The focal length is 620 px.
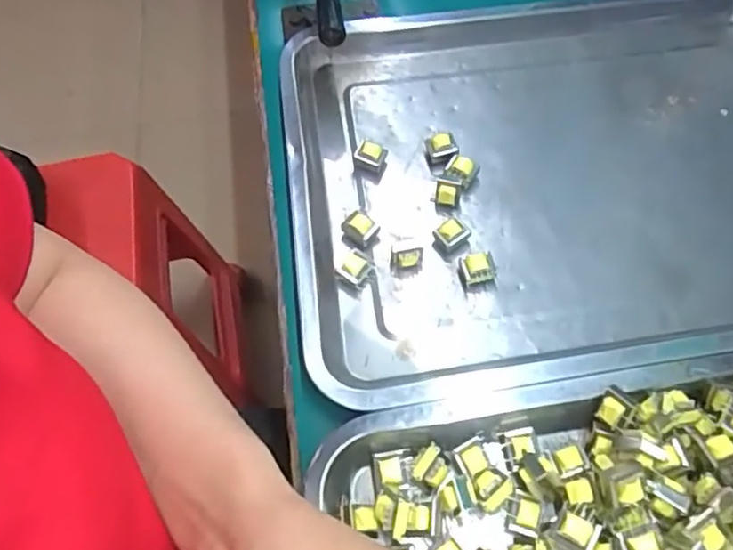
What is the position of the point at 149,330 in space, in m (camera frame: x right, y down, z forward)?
(-0.116, 0.029, 0.346)

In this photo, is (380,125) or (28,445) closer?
(28,445)

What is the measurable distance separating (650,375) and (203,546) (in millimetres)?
238

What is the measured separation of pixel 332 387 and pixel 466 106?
9.18 inches

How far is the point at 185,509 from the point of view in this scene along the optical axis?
0.283 meters

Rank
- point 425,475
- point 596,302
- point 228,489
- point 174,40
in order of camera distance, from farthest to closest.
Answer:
point 174,40 > point 596,302 > point 425,475 > point 228,489

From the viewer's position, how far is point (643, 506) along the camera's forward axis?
296 millimetres

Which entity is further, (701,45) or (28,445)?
(701,45)

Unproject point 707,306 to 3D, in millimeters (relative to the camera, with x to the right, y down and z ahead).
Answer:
(207, 18, 366)

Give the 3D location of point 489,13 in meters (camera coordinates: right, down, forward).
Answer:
(0.096, -0.201, 0.461)

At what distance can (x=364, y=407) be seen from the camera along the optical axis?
1.106 feet

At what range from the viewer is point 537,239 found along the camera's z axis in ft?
1.312

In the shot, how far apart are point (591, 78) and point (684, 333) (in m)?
0.211

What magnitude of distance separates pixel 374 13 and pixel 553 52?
0.472 ft

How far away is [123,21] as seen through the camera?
196.5 centimetres

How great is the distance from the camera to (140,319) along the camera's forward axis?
35.0cm

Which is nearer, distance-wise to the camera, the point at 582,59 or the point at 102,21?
the point at 582,59

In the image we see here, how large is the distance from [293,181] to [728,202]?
28.9 cm

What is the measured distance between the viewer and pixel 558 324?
369mm

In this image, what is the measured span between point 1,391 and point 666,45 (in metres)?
0.479

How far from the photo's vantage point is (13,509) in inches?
8.35

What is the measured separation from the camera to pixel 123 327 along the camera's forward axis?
13.40 inches

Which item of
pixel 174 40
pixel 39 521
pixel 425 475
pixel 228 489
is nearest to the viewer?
pixel 39 521
